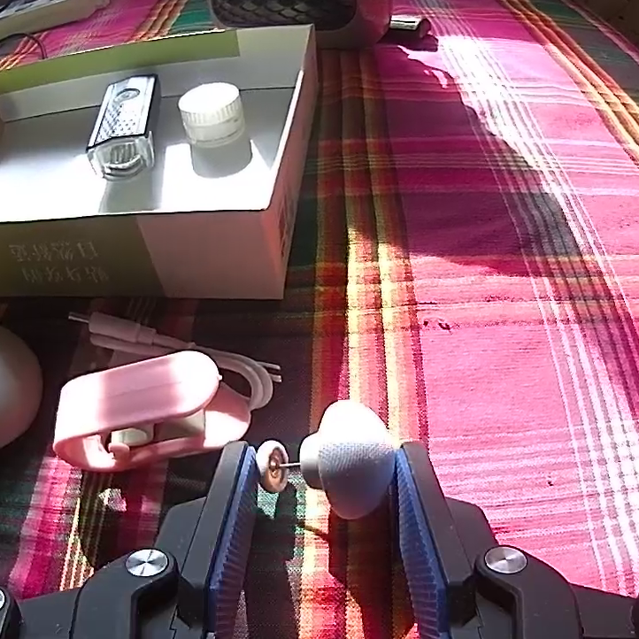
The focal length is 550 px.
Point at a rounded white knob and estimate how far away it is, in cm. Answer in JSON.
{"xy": [350, 458], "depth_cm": 10.9}
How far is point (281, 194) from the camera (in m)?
0.16
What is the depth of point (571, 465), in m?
0.12
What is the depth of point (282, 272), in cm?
16.2
